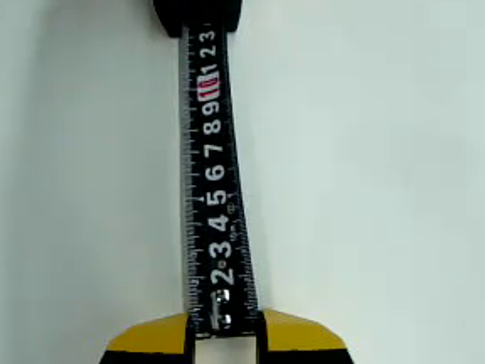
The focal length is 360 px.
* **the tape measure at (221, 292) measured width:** 21 mm
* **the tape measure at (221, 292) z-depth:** 118 mm
